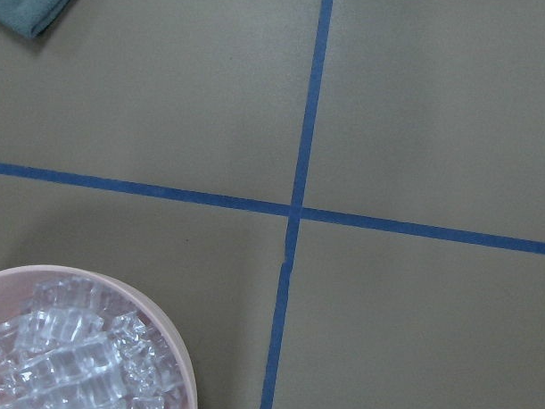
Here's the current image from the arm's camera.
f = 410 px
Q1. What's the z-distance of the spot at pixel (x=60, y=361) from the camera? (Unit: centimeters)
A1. Around 29.8 cm

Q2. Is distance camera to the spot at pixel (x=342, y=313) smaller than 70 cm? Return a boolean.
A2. True

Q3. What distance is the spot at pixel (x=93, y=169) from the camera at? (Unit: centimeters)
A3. Around 36.7 cm

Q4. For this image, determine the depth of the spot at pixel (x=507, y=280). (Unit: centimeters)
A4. Around 34.7 cm

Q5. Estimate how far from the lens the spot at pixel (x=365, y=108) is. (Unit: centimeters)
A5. Around 35.9 cm

